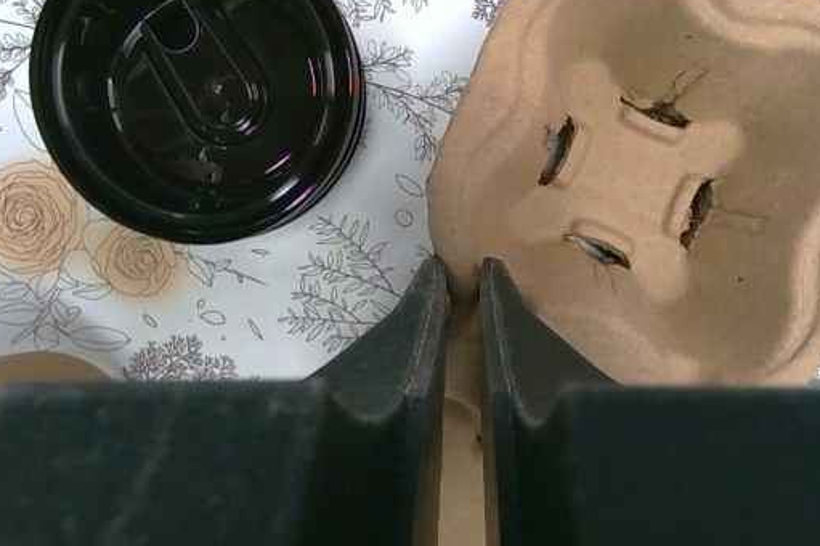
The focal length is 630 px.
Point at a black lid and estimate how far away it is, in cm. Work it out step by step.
Position in the image: (201, 98)
Edges: (49, 152), (336, 8)
Apparent span = √((336 - 49)² + (152 - 8)²) = 321 px
Physical span ≈ 8.9 cm
Depth = focal length · physical span / apparent span = 630 · 8.9 / 321 = 17.5 cm
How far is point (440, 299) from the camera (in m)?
0.119
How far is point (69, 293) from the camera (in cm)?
21.7
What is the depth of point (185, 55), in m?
0.187
